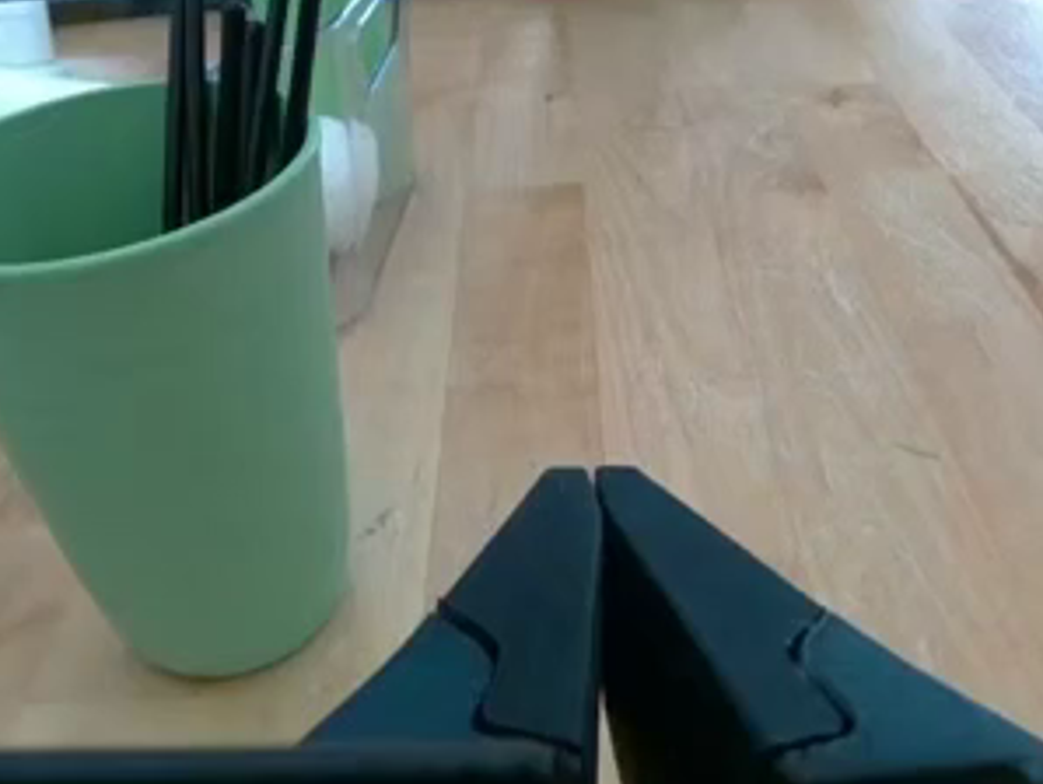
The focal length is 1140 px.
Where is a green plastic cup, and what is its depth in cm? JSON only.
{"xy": [138, 383], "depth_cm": 21.6}
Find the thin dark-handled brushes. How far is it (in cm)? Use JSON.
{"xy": [232, 57], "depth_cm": 24.8}
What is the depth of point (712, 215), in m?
0.436
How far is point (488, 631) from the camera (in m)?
0.072
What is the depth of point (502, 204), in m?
0.464
